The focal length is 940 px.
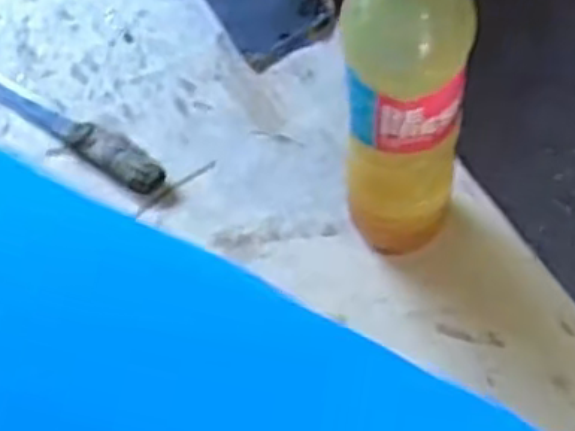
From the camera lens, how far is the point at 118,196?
0.734m

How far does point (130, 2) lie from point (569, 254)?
693 mm

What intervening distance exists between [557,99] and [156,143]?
762mm

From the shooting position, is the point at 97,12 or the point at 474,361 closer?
the point at 474,361

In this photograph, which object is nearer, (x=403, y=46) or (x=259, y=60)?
(x=403, y=46)

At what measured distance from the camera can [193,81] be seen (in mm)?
782

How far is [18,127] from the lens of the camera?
769mm

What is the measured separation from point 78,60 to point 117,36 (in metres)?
0.039

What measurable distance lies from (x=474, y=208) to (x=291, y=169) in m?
0.145

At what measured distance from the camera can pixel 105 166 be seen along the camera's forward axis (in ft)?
2.406

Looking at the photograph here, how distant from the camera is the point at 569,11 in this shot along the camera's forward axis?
1.459 m

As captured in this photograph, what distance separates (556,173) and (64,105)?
29.12 inches

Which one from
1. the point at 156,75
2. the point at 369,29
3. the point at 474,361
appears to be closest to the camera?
the point at 369,29

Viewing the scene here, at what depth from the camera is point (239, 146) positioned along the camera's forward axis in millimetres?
745

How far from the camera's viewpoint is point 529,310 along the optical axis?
649mm

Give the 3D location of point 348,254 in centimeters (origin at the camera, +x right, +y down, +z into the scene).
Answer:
(4.5, 2.8, 68.6)

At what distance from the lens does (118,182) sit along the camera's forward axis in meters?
0.738

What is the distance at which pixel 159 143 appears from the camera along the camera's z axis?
0.750 meters

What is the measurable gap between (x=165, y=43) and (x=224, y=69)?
6.2 centimetres

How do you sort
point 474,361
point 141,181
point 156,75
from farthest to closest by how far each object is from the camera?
point 156,75
point 141,181
point 474,361

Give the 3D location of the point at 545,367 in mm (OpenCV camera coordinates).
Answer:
(175, 104, 624)

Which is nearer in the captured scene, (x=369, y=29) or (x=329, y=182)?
(x=369, y=29)

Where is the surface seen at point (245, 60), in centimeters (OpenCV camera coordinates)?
(-3.5, -13.0, 78.6)
